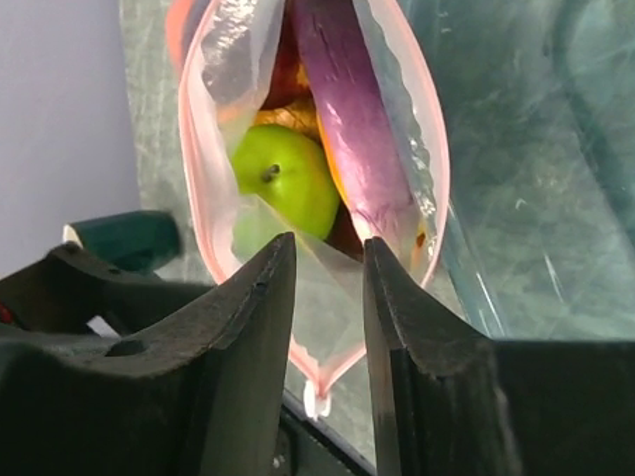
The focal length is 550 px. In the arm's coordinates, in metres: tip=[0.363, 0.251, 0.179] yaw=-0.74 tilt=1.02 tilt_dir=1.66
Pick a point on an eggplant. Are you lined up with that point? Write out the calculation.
Eggplant: at (356, 132)
Where the gripper would land if lowered straight down: (617, 161)
Gap right in the picture ≈ -0.071 m
Gap up in the picture ≈ 0.014 m
Picture right, in the arm's axes = (cos(yaw), sin(yaw)) = (cos(-0.74), sin(-0.74)) = (0.738, -0.674)
Picture up, in the arm's axes = (-sin(yaw), cos(yaw)) = (0.674, 0.738)
Move = gap right * picture right + gap up * picture up = -0.071 * (0.738, -0.674) + 0.014 * (0.674, 0.738) = (-0.043, 0.058) m
New position = tip + move = (0.363, 0.251) + (-0.043, 0.058) = (0.320, 0.309) m
Distance to move = sqrt((-0.043)^2 + 0.058^2) = 0.072 m
Lined up (within 0.02 m)? 0.072 >= 0.02, so no
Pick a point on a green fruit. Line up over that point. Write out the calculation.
Green fruit: at (281, 167)
Where the gripper would land if lowered straight down: (617, 161)
Gap right in the picture ≈ -0.127 m
Gap up in the picture ≈ -0.012 m
Picture right, in the arm's axes = (cos(yaw), sin(yaw)) = (cos(-0.74), sin(-0.74)) = (0.738, -0.674)
Picture up, in the arm's axes = (-sin(yaw), cos(yaw)) = (0.674, 0.738)
Move = gap right * picture right + gap up * picture up = -0.127 * (0.738, -0.674) + (-0.012) * (0.674, 0.738) = (-0.102, 0.077) m
New position = tip + move = (0.363, 0.251) + (-0.102, 0.077) = (0.261, 0.328) m
Distance to move = sqrt((-0.102)^2 + 0.077^2) = 0.128 m
Lined up to begin with (within 0.02 m)? 0.128 >= 0.02, so no
